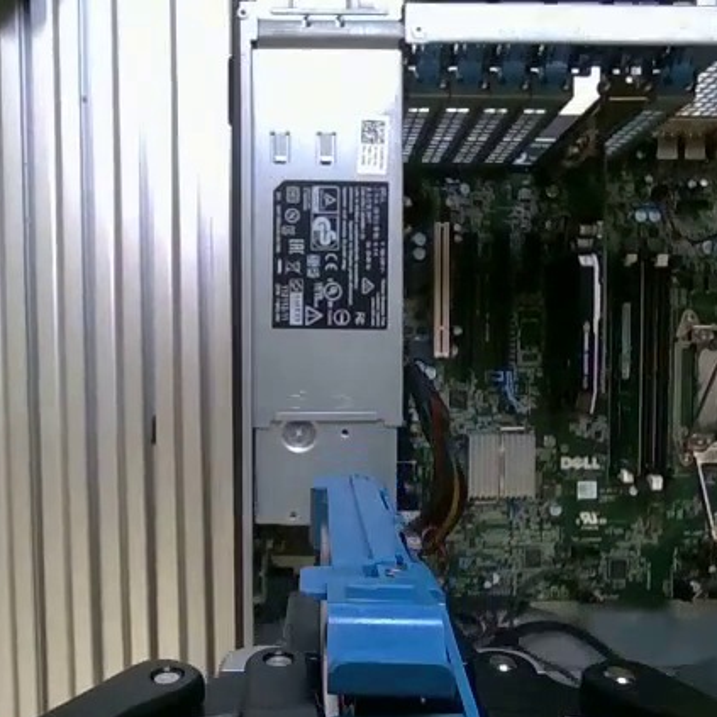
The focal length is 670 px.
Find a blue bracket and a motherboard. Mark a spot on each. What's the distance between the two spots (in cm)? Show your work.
Blue bracket: pixel (390, 644), depth ≈ 10.7 cm
Motherboard: pixel (631, 329), depth ≈ 44.0 cm
Offset in the image plane ≈ 21.8 cm
Depth offset = 44.0 - 10.7 = 33.3 cm
Total distance = sqrt(offset in the image plane^2 + depth offset^2) = sqrt(21.8^2 + 33.3^2) = 39.8 cm
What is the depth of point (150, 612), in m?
0.478
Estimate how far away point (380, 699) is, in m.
0.106
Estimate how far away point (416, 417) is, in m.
0.424
